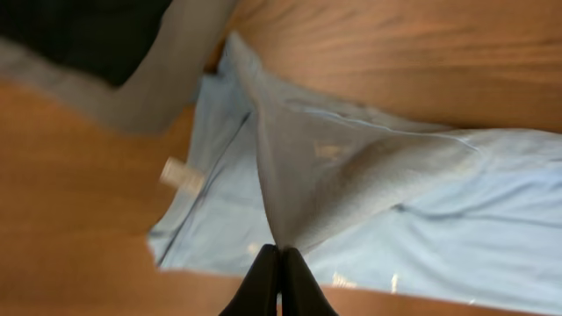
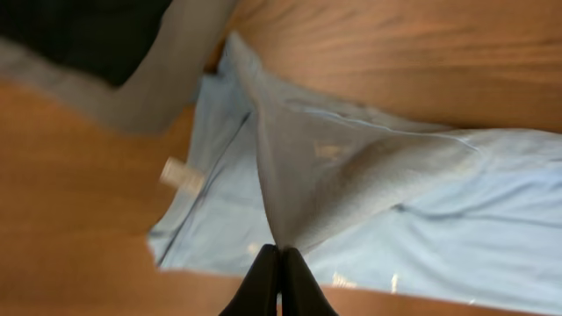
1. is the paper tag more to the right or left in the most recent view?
left
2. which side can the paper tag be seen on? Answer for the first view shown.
left
